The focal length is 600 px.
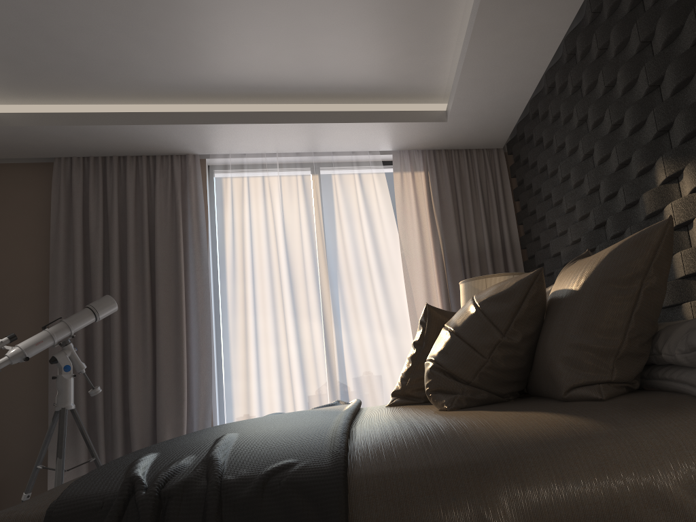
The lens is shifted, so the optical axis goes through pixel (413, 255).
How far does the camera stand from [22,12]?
9.72 feet

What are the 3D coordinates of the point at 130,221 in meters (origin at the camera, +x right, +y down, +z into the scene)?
(-2.01, -0.24, 4.25)

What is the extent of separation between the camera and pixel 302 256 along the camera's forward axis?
14.9ft

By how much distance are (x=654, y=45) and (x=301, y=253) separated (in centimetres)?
288

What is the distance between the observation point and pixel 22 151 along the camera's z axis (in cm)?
412

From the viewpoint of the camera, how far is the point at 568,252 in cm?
369

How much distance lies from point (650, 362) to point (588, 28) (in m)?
1.99

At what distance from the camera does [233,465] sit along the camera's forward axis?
4.07 feet

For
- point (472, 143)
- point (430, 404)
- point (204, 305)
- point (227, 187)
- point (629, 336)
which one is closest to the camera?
point (629, 336)

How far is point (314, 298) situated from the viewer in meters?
4.55

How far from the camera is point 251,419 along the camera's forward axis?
231 cm

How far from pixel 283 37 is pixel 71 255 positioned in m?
2.22

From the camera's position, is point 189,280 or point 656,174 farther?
point 189,280

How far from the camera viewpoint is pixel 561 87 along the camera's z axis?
3547 mm

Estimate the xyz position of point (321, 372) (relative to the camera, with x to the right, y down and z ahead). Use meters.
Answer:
(-0.69, 0.88, 4.45)

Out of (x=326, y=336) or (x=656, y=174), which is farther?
(x=326, y=336)

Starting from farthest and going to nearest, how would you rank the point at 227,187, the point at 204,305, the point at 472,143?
the point at 472,143
the point at 227,187
the point at 204,305

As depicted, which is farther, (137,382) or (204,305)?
(204,305)

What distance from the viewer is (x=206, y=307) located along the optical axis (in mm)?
4262

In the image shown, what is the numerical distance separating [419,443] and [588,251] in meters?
1.21

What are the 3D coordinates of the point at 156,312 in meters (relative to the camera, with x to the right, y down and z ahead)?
(-1.77, 0.40, 4.13)

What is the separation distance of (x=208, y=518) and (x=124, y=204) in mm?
3769

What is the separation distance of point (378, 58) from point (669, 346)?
2.75 meters
